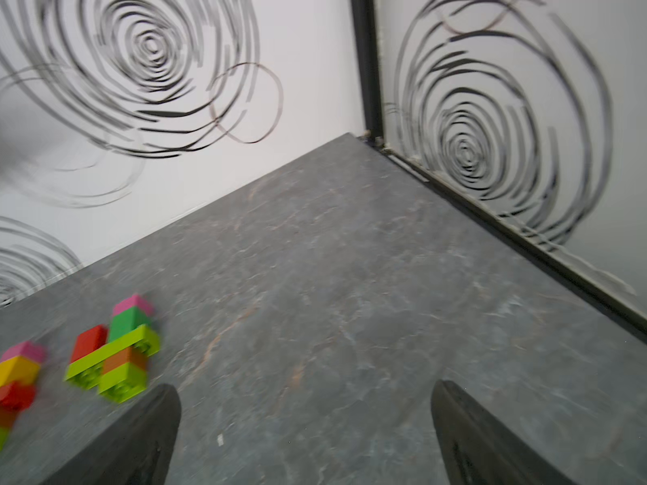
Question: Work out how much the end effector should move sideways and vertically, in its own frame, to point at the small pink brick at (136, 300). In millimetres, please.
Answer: Go 228 mm left and 140 mm down.

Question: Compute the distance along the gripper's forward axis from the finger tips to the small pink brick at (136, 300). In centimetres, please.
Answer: 22.7 cm from the fingertips.

